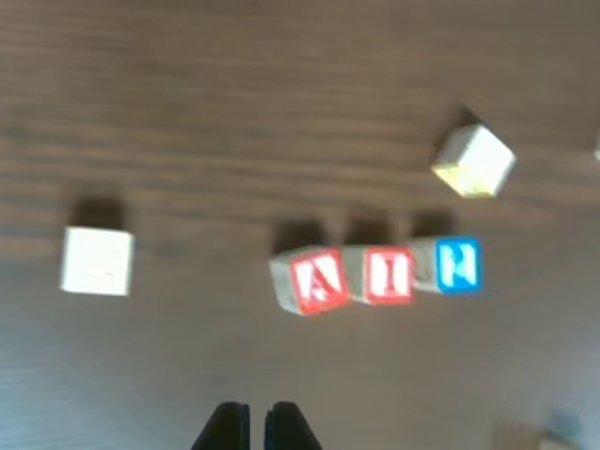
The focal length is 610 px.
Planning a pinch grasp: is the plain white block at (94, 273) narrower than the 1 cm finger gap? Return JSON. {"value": false}
